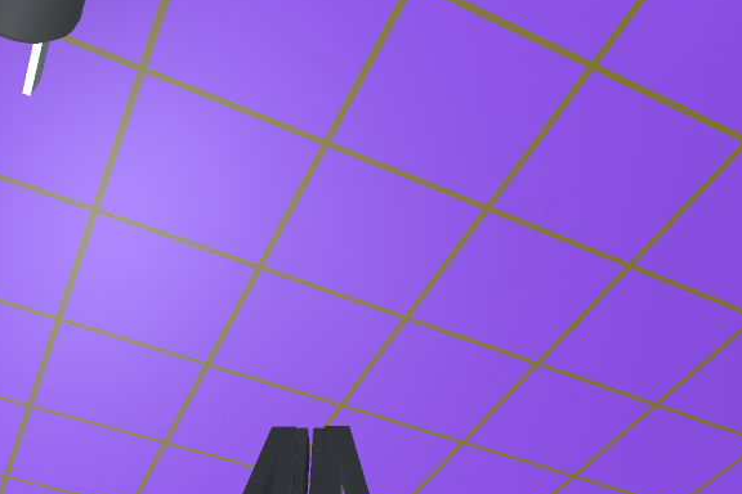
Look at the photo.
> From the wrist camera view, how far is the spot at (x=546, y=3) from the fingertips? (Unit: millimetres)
96 mm.
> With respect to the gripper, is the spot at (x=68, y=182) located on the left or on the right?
Left.
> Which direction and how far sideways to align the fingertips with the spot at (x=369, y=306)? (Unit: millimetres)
Right by 10 mm.
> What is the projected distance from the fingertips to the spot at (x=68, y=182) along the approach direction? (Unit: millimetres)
72 mm.
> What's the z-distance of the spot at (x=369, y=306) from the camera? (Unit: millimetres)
215 mm.
